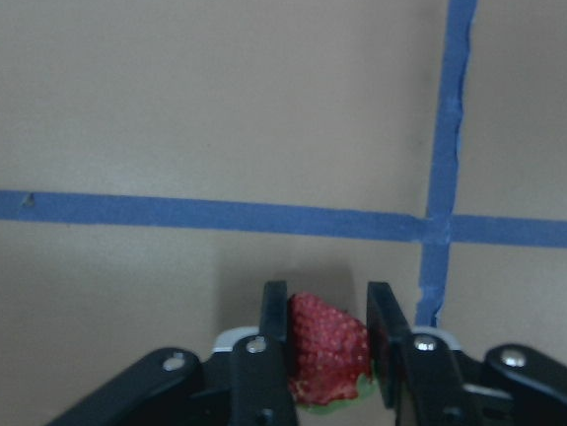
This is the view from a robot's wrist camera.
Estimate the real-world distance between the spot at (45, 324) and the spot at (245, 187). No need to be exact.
82 mm
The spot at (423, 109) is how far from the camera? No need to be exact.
153 mm
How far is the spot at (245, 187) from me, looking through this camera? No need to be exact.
155 mm
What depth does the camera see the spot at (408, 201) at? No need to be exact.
157 mm
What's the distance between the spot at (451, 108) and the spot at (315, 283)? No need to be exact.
75 mm
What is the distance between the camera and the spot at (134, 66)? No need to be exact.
148 mm
